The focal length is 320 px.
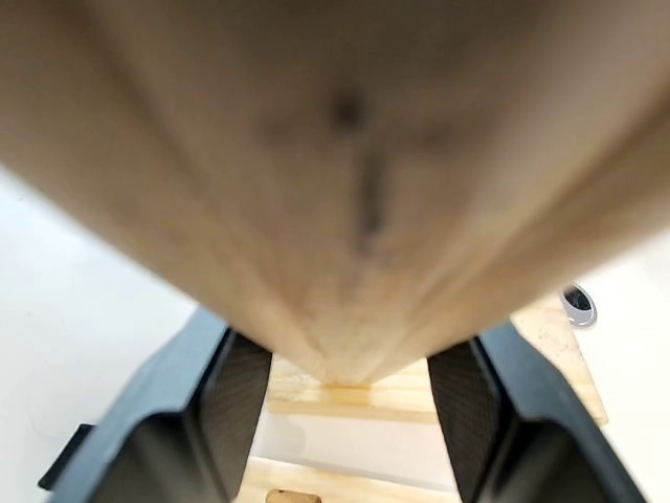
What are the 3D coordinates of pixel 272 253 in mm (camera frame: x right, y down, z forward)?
(-12, -2, 55)

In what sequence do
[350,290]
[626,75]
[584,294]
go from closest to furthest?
[626,75] → [350,290] → [584,294]

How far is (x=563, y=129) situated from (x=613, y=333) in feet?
1.038

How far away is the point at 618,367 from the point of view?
0.822 feet

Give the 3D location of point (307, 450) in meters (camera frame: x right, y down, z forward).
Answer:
(-0.020, 0.112, 0.194)

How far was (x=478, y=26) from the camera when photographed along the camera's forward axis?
0.110ft

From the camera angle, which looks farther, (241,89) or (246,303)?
(246,303)

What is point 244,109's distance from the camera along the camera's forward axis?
0.039 metres

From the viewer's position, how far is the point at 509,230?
49mm

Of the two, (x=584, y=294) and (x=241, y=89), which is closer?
(x=241, y=89)

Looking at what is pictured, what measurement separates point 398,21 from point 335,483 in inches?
8.17

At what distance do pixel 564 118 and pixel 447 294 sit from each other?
33 mm

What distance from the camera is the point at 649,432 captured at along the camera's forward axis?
8.81 inches

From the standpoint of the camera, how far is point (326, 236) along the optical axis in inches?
2.03

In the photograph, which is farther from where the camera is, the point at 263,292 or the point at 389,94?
the point at 263,292

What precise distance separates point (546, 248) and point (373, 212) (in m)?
0.028

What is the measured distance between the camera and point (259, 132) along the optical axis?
4.1 cm

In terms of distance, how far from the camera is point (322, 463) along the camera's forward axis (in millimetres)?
191

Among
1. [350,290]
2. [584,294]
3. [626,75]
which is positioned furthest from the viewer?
[584,294]

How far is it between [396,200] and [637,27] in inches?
1.25

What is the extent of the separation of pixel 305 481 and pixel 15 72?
7.89 inches

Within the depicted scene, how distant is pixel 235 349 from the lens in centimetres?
6.6

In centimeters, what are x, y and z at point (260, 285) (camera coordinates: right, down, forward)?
(-1.6, 0.4, 6.1)
